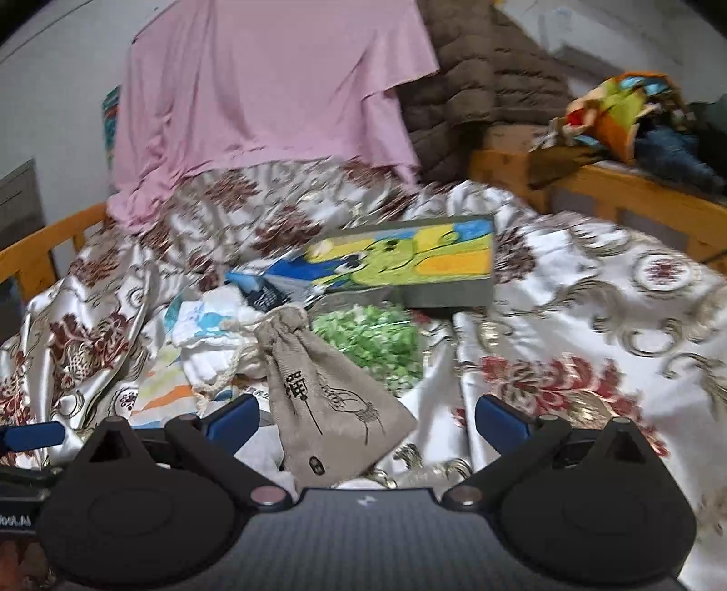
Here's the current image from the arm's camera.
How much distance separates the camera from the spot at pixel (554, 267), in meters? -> About 0.381 m
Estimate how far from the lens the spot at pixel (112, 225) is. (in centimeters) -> About 71.1 cm
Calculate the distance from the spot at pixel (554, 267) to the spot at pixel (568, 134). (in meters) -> About 0.297 m
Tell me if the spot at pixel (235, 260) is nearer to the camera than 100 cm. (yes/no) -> Yes
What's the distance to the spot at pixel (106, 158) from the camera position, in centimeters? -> About 96.9 cm
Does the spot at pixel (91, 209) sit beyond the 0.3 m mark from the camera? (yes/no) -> Yes
